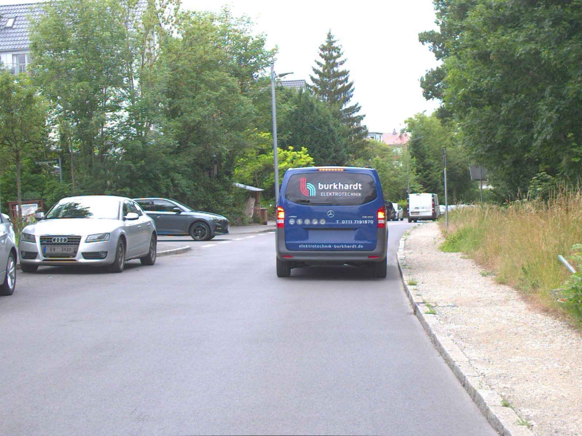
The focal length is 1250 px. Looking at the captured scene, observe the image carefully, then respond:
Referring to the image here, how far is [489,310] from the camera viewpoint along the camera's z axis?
1483cm

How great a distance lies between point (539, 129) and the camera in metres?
36.7

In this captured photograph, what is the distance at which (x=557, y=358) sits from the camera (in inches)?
422

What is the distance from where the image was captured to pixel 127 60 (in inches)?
1948

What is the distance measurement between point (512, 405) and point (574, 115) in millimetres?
26001

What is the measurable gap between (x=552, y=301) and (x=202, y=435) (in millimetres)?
7279

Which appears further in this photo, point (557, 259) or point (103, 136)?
point (103, 136)

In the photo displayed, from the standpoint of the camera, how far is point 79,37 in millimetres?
50403

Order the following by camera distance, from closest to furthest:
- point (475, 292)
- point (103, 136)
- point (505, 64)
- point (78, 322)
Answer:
point (78, 322)
point (475, 292)
point (505, 64)
point (103, 136)

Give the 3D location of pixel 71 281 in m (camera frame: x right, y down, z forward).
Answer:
(-3.52, 1.02, 19.98)

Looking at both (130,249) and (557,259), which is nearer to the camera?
(557,259)

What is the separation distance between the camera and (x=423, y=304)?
15517 mm

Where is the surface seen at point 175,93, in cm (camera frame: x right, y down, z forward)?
(-516, -551, 5560)

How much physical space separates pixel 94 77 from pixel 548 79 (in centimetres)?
2176

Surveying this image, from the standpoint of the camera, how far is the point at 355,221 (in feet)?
65.7

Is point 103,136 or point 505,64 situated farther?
point 103,136

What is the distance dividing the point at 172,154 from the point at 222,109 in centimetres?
321

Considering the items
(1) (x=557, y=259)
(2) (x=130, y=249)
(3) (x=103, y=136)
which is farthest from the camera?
(3) (x=103, y=136)

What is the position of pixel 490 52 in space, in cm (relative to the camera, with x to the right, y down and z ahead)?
(575, -474, 3606)

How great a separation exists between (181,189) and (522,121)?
19098 millimetres

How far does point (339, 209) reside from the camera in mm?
19976

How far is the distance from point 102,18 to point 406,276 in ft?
104

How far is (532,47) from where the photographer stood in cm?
3383
